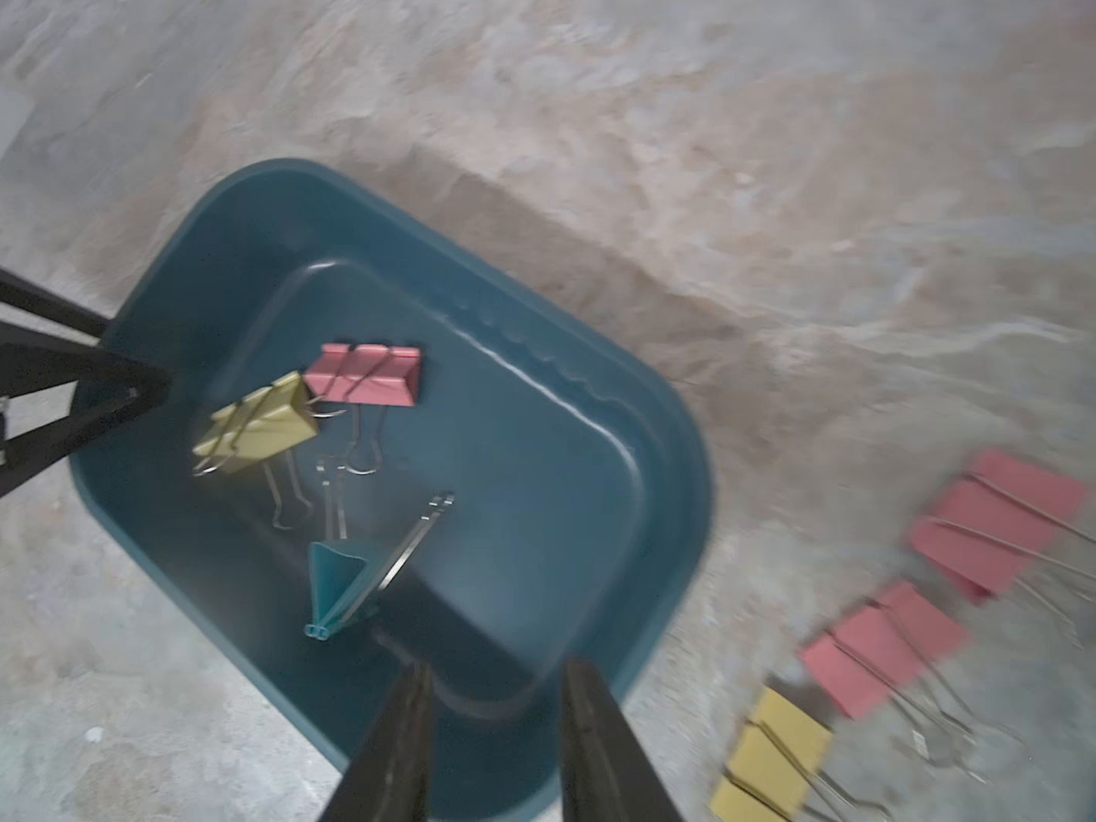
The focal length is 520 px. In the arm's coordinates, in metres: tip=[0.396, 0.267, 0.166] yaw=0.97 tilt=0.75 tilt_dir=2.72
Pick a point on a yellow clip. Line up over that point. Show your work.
Yellow clip: at (259, 426)
Where the gripper would land: (549, 601)
Error right in the image ≈ -0.133 m
Error up in the image ≈ 0.072 m
Image right, in the arm's axes = (cos(yaw), sin(yaw)) = (cos(0.97), sin(0.97)) = (0.565, 0.825)
Image up, in the arm's axes = (-sin(yaw), cos(yaw)) = (-0.825, 0.565)
Move = error right × image right + error up × image up = -0.133 × (0.565, 0.825) + 0.072 × (-0.825, 0.565) = (-0.135, -0.069) m
Goal = tip + move = (0.396, 0.267) + (-0.135, -0.069) = (0.261, 0.198) m
Distance to move = √((-0.135)² + (-0.069)²) = 0.152 m
Lined up already (within 0.02 m)? 0.152 ≥ 0.02, so no
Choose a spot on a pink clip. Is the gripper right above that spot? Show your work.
Pink clip: at (858, 692)
Where the gripper would land: (549, 601)
Error right in the image ≈ 0.115 m
Error up in the image ≈ -0.025 m
Image right, in the arm's axes = (cos(yaw), sin(yaw)) = (cos(0.97), sin(0.97)) = (0.565, 0.825)
Image up, in the arm's axes = (-sin(yaw), cos(yaw)) = (-0.825, 0.565)
Move = error right × image right + error up × image up = 0.115 × (0.565, 0.825) + (-0.025) × (-0.825, 0.565) = (0.086, 0.081) m
Goal = tip + move = (0.396, 0.267) + (0.086, 0.081) = (0.482, 0.348) m
Distance to move = √(0.086² + 0.081²) = 0.118 m
Lined up (within 0.02 m)? 0.118 ≥ 0.02, so no
